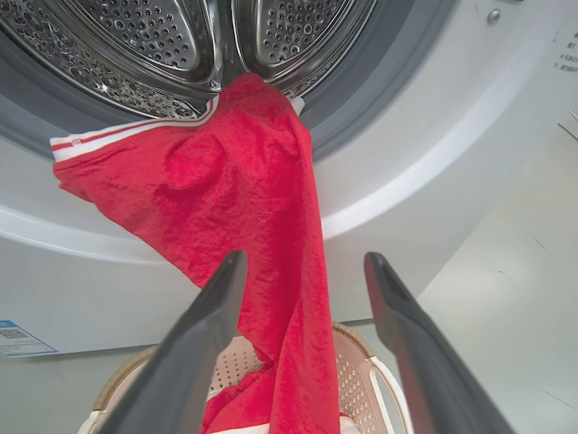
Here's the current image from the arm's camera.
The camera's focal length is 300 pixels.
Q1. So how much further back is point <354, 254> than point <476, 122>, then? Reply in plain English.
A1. Close to 0.121 m.

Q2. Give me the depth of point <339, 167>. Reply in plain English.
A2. It's roughly 0.240 m from the lens.

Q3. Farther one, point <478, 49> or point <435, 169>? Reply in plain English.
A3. Point <435, 169>, I'd say.

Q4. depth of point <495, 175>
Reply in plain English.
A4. Close to 0.246 m.

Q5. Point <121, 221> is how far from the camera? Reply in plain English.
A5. 0.216 m, roughly.

